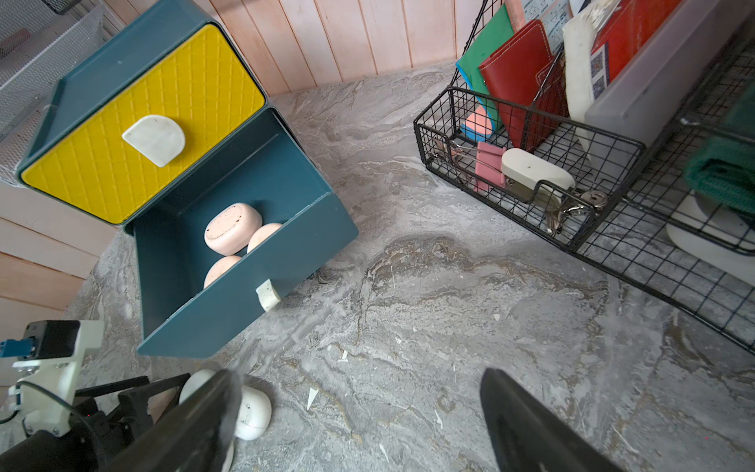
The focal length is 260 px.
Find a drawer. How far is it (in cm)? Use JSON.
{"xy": [197, 87], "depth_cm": 22.1}
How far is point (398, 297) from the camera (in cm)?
28.9
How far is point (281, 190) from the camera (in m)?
0.304
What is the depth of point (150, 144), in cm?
21.8
